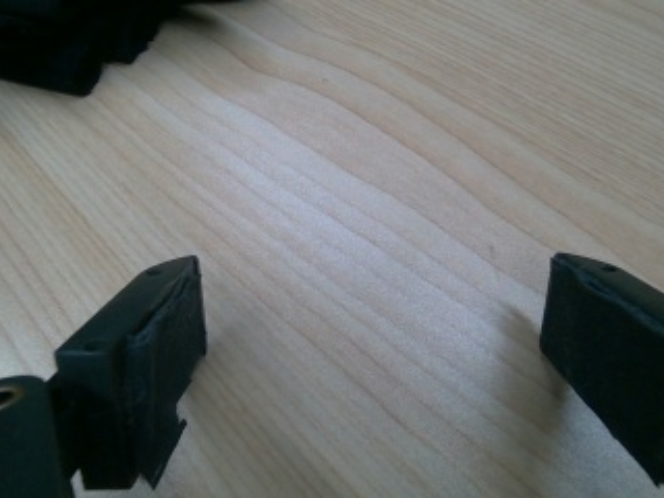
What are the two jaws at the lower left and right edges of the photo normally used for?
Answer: Gripping and holding objects
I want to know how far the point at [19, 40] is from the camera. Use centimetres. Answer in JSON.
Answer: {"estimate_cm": 14.1}
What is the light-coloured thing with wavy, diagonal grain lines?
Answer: It is a wooden or wood-patterned surface.
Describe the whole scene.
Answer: The view looks down on a pale surface with wavy wood grain running diagonally across it. Two dark gripper fingers reach in from the lower left and the right, with nothing held between them. Another black item is partly visible in the upper left corner.
